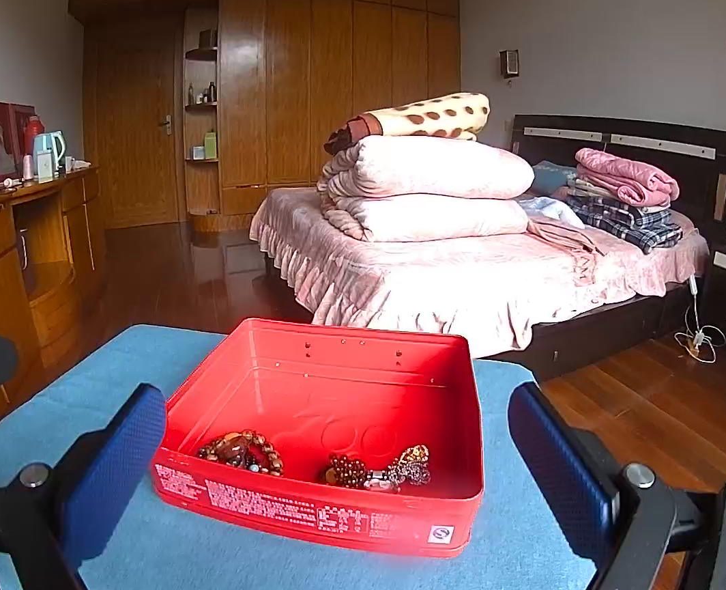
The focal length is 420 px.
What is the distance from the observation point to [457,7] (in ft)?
11.207

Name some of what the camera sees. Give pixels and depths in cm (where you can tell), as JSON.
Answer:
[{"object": "red open tin box", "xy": [310, 515], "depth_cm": 25.6}, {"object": "bed", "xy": [473, 262], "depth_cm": 114.3}, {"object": "brown bead bracelet", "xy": [240, 452]}]

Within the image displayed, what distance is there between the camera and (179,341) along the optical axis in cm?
54.7

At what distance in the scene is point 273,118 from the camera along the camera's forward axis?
3239mm

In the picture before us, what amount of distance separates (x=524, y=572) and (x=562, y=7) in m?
3.442

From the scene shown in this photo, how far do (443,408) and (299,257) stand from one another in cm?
124.7

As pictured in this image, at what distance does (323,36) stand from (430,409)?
3.593m

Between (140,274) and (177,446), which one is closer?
(177,446)

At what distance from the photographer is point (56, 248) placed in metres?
1.626

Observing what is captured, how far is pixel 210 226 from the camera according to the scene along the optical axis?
11.117ft

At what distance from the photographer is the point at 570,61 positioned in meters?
2.456

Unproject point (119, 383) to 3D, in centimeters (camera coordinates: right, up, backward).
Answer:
(-29.2, -11.1, -43.8)

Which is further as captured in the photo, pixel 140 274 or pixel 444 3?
pixel 444 3

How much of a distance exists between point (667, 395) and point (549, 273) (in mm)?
719

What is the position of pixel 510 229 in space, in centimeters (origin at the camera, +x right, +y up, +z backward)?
(52.0, 22.6, -139.9)

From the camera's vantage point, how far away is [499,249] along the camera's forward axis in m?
1.261

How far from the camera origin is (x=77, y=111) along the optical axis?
2.917 meters

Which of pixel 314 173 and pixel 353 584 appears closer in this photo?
pixel 353 584
